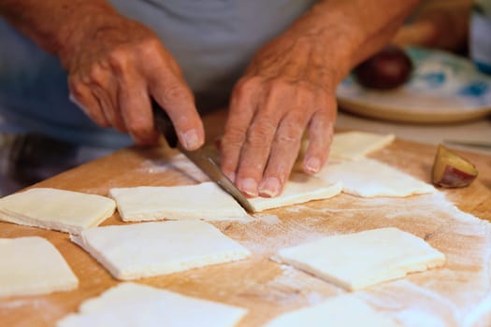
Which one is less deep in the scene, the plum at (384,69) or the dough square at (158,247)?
The dough square
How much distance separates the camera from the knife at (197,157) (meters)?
Around 0.797 m
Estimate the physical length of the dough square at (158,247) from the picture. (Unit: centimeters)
Around 10.9 cm
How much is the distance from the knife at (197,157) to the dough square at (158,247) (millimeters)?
Around 141 mm
